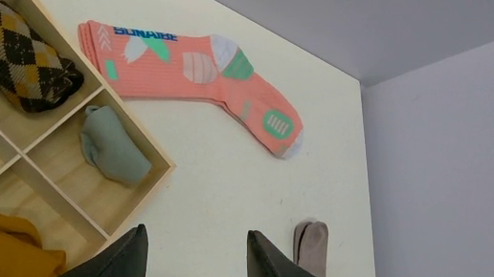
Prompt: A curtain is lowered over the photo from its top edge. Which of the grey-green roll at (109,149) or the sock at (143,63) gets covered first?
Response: The sock

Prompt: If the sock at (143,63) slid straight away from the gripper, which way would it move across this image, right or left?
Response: Left

